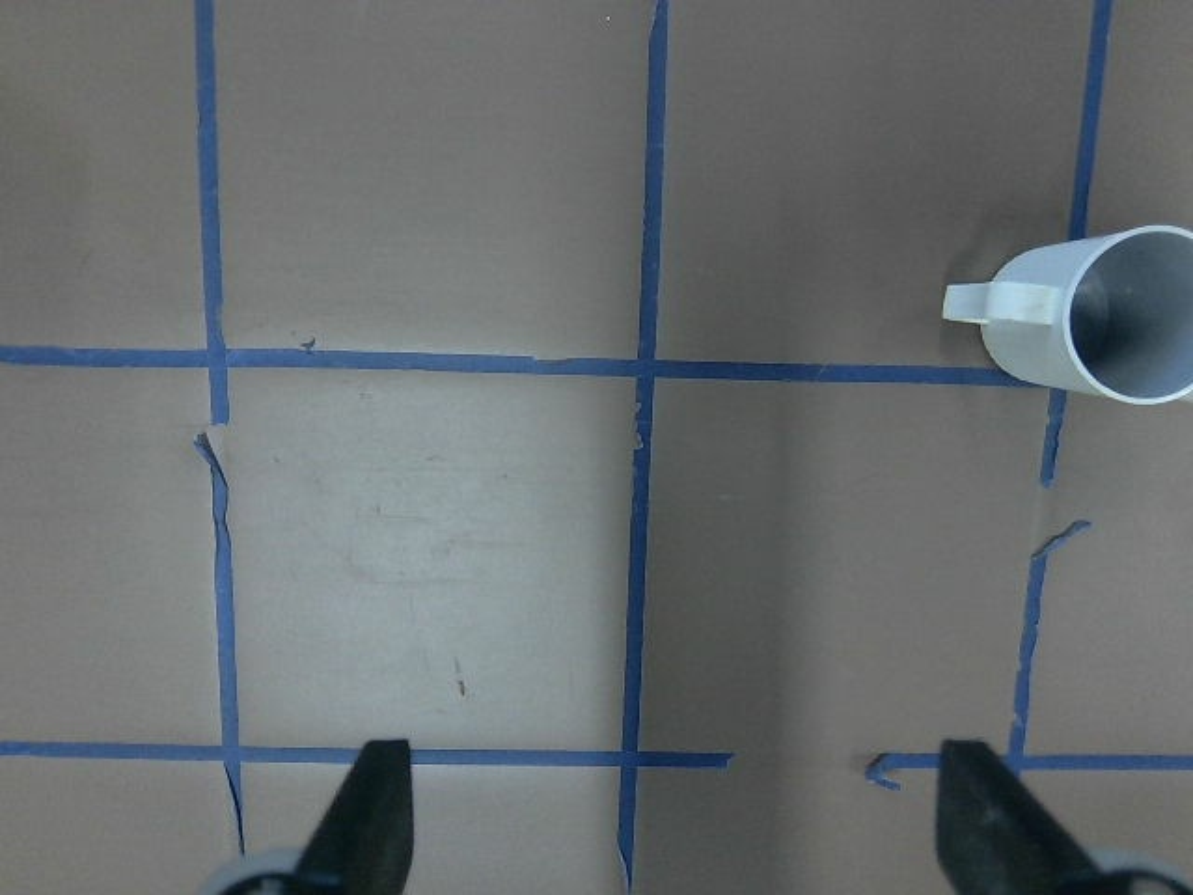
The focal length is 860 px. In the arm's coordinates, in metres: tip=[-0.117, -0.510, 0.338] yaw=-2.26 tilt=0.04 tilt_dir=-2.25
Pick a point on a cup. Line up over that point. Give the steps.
Cup: pixel (1087, 316)
Going straight down, the gripper lands at: (605, 483)
Error right in the picture ≈ 0.276 m
Error up in the picture ≈ 0.089 m
Picture right, in the arm's axes = (cos(yaw), sin(yaw)) = (cos(-2.26), sin(-2.26)) = (-0.636, -0.772)
Picture up, in the arm's axes = (-sin(yaw), cos(yaw)) = (0.772, -0.636)
Move = error right × picture right + error up × picture up = 0.276 × (-0.636, -0.772) + 0.089 × (0.772, -0.636) = (-0.107, -0.270) m
New position = tip + move = (-0.117, -0.510) + (-0.107, -0.270) = (-0.224, -0.780) m
Distance to move = √((-0.107)² + (-0.270)²) = 0.290 m
Lined up before the move (within 0.02 m)? 0.290 ≥ 0.02, so no
